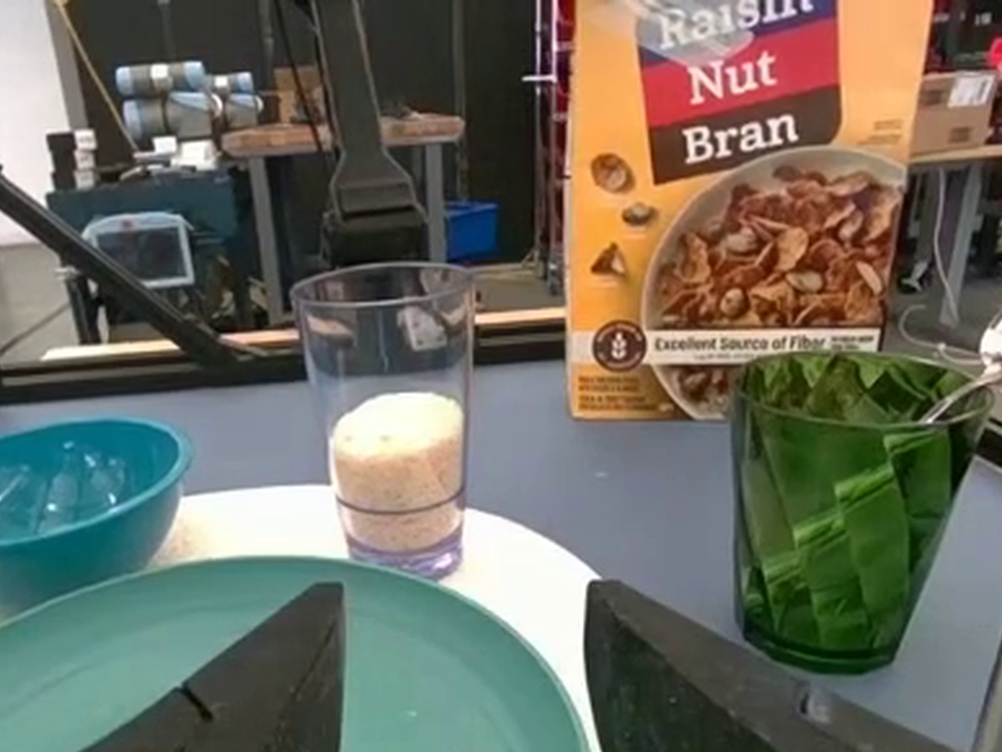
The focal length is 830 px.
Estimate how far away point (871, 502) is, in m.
0.295
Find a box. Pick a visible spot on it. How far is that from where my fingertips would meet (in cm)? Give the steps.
Where the fingertips would meet: at (459, 612), depth ≈ 10.9 cm
Box: at (742, 94), depth ≈ 50.0 cm
Forward = object depth - fingertip depth = 50.0 - 10.9 = 39.1 cm
Right of the fingertips ≈ 21.0 cm
Down from the fingertips ≈ -24.6 cm
Distance = √(forward² + right² + down²) = √(39.1² + 21.0² + (-24.6)²) = 50.7 cm
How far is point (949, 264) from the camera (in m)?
3.286
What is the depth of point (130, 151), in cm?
275.9
